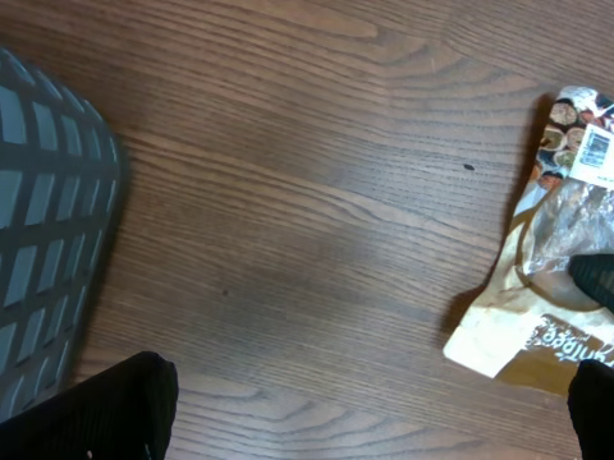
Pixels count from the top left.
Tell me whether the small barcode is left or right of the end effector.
right

